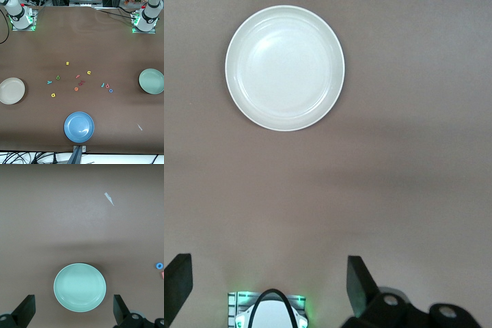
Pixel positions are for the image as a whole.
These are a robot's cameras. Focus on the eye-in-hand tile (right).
Set the gripper width for the beige plate near [285, 67]: how wide is it? [meters]
0.198
Give me the range from the camera to the beige plate near [285, 67]. [meters]
0.452
